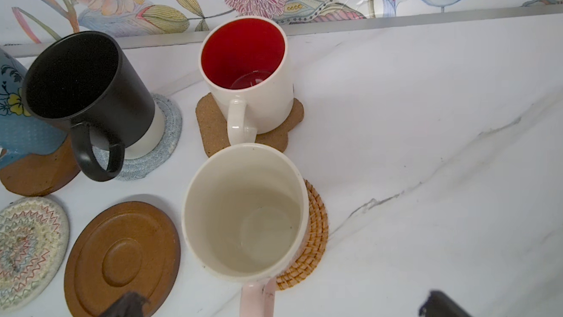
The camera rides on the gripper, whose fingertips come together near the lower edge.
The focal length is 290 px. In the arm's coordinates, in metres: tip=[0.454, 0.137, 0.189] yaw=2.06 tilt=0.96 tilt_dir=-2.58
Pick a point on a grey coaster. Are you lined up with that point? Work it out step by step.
Grey coaster: pixel (169, 135)
Where the gripper would land if lowered straight down: (303, 313)
Gap right in the image ≈ -0.148 m
Gap up in the image ≈ 0.167 m
Image right, in the arm's axes = (cos(yaw), sin(yaw)) = (cos(2.06), sin(2.06)) = (-0.470, 0.883)
Image up, in the arm's axes = (-sin(yaw), cos(yaw)) = (-0.883, -0.470)
Move = gap right · image right + gap up · image up = -0.148 · (-0.470, 0.883) + 0.167 · (-0.883, -0.470) = (-0.078, -0.209) m
Goal = tip + move = (0.454, 0.137) + (-0.078, -0.209) = (0.376, -0.072) m
Length of the move = √((-0.078)² + (-0.209)²) = 0.223 m
Lined up (within 0.02 m)? 0.223 ≥ 0.02, so no
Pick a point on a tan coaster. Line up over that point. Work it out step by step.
Tan coaster: pixel (207, 115)
Where the gripper would land if lowered straight down: (303, 313)
Gap right in the image ≈ -0.106 m
Gap up in the image ≈ 0.190 m
Image right, in the arm's axes = (cos(yaw), sin(yaw)) = (cos(2.06), sin(2.06)) = (-0.470, 0.883)
Image up, in the arm's axes = (-sin(yaw), cos(yaw)) = (-0.883, -0.470)
Move = gap right · image right + gap up · image up = -0.106 · (-0.470, 0.883) + 0.190 · (-0.883, -0.470) = (-0.118, -0.183) m
Goal = tip + move = (0.454, 0.137) + (-0.118, -0.183) = (0.336, -0.046) m
Length of the move = √((-0.118)² + (-0.183)²) = 0.218 m
Already lined up (within 0.02 m)? 0.218 ≥ 0.02, so no
